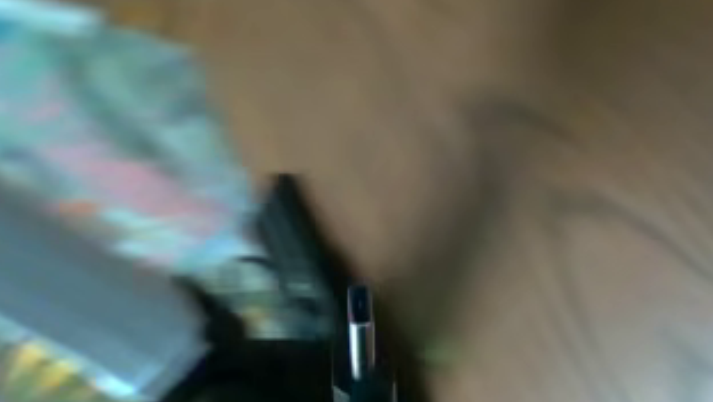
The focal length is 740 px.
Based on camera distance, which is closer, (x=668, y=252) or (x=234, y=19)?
(x=668, y=252)

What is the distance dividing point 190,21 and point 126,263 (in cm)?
56.2

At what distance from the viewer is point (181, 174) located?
1061mm

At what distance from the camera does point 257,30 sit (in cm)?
72.7

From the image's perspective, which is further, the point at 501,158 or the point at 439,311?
the point at 439,311

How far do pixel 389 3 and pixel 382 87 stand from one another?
64mm

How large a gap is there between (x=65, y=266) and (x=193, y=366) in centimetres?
9.4

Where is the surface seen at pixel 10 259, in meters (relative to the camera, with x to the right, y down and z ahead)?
(-0.149, 0.025, 0.316)

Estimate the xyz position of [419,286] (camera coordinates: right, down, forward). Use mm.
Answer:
(42, 57, 494)

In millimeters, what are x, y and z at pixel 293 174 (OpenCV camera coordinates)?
(-54, -23, 640)

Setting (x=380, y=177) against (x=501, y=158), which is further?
(x=380, y=177)

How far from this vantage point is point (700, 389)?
0.331m

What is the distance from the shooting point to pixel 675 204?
13.83 inches

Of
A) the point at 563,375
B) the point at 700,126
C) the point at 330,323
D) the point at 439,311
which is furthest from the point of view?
the point at 330,323

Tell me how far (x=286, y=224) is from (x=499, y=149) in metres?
0.208

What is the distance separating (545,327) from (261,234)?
0.942 ft

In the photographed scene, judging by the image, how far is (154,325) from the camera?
1.230ft

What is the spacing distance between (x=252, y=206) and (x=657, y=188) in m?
0.370

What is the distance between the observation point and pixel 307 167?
62.4 cm

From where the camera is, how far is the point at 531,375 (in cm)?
40.9

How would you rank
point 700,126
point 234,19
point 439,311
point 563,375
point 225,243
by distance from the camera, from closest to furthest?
1. point 700,126
2. point 563,375
3. point 439,311
4. point 234,19
5. point 225,243

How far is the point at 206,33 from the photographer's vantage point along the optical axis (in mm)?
828

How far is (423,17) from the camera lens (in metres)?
0.519
